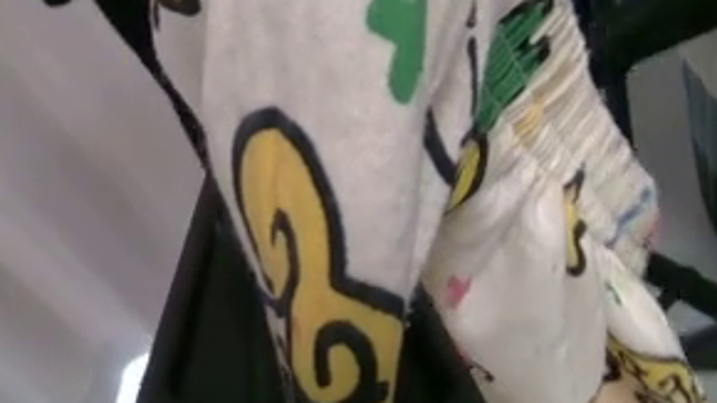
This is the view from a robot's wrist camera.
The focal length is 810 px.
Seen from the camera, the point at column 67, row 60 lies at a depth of 111 cm.
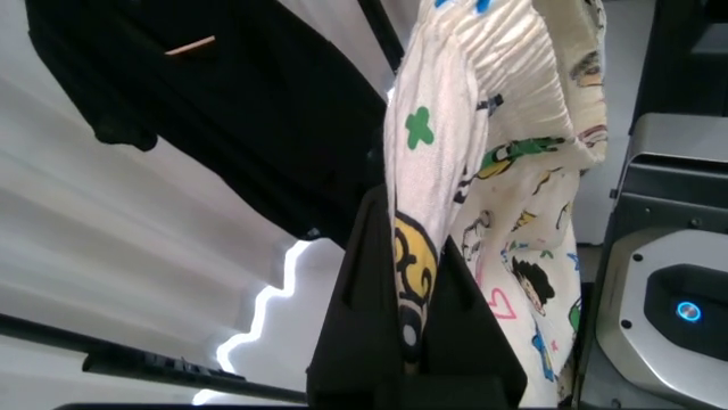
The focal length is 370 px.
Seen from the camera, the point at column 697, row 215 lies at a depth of 34 cm.
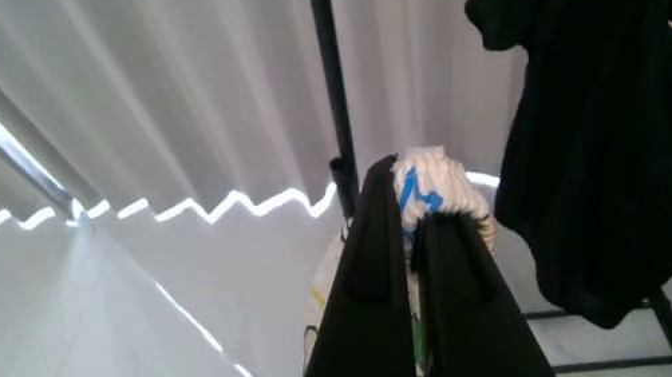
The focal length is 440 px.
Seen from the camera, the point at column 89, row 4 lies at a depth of 105 cm.
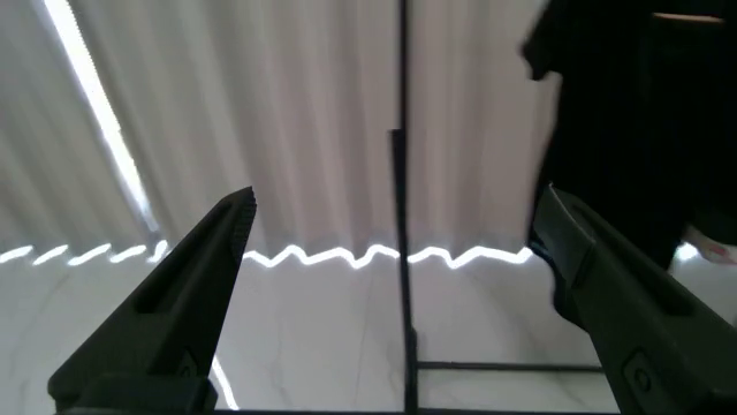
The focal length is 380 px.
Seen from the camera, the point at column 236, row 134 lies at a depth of 135 cm.
